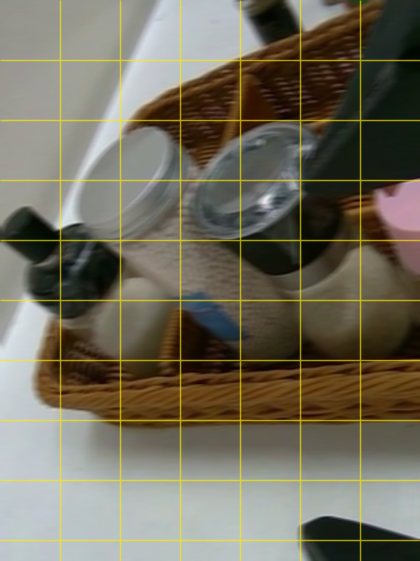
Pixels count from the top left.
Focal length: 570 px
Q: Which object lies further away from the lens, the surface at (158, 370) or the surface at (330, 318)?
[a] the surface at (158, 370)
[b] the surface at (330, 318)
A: a
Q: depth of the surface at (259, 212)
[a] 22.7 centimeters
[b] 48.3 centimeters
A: a
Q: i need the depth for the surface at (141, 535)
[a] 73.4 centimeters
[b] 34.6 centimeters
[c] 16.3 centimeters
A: b
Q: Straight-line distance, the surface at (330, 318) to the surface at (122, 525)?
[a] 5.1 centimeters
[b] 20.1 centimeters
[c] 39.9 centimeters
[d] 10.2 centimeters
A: b
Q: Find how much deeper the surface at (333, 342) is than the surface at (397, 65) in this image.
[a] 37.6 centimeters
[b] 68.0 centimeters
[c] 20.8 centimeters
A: c
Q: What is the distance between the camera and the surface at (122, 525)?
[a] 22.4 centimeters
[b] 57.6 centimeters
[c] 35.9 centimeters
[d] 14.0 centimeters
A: c
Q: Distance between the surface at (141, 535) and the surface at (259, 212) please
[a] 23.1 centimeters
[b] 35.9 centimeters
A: a
